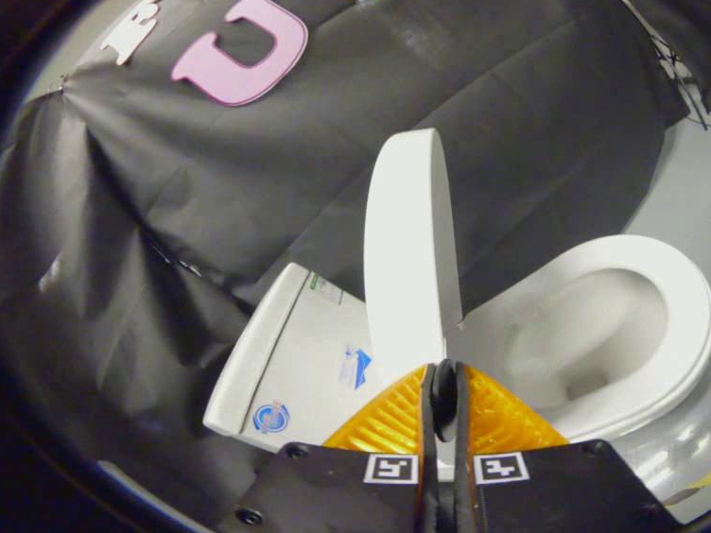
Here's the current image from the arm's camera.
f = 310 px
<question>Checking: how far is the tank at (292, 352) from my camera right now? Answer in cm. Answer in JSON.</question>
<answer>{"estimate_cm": 38.2}</answer>
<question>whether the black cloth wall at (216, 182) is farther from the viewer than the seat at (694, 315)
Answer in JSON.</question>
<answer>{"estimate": true}</answer>
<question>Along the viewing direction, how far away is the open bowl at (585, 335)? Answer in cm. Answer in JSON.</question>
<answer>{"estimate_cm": 37.6}</answer>
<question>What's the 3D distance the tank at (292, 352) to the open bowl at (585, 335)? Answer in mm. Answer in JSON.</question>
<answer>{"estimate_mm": 435}</answer>
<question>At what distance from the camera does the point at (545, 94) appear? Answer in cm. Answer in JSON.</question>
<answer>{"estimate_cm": 48.8}</answer>
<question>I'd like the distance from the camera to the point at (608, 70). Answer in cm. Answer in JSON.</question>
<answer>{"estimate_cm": 42.3}</answer>
